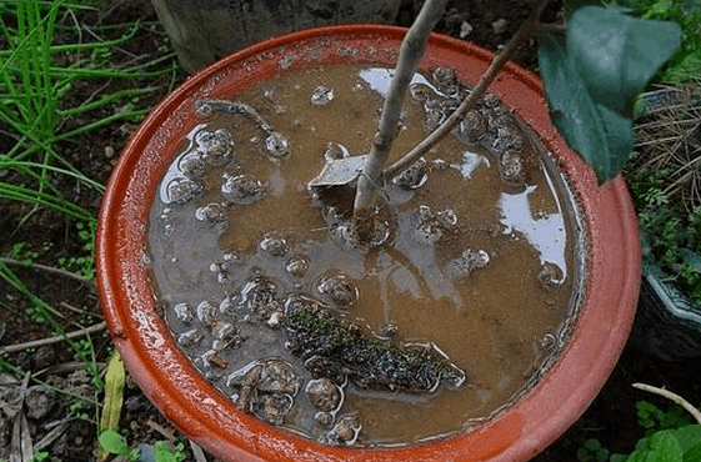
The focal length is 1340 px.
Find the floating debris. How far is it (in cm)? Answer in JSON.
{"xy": [361, 352], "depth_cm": 72.9}
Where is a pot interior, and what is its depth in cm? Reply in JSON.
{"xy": [400, 290], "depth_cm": 75.4}
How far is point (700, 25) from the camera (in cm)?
76.0
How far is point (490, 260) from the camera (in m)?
0.76
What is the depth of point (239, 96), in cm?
81.3
